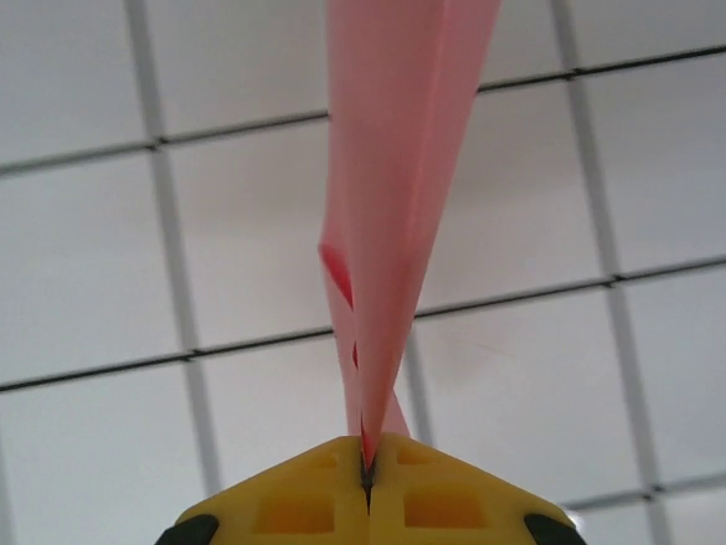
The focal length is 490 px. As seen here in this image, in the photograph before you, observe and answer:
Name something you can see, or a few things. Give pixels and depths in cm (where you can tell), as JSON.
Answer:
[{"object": "white gridded counter", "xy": [85, 265], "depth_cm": 22.4}, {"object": "paper plane", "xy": [401, 165]}]

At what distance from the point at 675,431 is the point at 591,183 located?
4.88 inches

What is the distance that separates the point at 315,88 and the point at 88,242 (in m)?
0.128

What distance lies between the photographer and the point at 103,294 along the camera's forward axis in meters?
0.224

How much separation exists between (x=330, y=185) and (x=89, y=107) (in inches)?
4.68

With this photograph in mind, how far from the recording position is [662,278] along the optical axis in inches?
9.18

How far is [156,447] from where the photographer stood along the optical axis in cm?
22.1

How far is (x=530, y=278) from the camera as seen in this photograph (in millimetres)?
231

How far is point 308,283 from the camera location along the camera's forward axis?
0.227 m

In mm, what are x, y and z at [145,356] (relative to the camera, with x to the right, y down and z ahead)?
(-100, 39, 223)

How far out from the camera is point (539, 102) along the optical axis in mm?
235

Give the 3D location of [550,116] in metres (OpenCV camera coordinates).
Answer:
(0.089, -0.074, 0.235)

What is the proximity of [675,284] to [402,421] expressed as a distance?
0.476 ft

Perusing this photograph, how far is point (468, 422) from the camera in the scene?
0.227 meters

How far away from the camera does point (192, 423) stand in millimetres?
222
